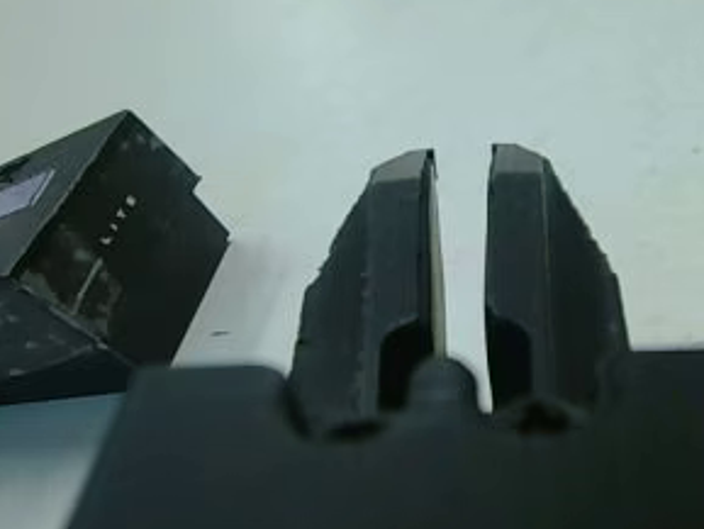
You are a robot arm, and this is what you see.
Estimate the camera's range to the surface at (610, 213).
14.3 centimetres
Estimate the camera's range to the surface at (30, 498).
17.4 centimetres
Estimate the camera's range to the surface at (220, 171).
23.5 centimetres
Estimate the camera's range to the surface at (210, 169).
23.9 centimetres
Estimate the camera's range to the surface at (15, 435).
19.3 centimetres
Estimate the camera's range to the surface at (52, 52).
41.1 centimetres
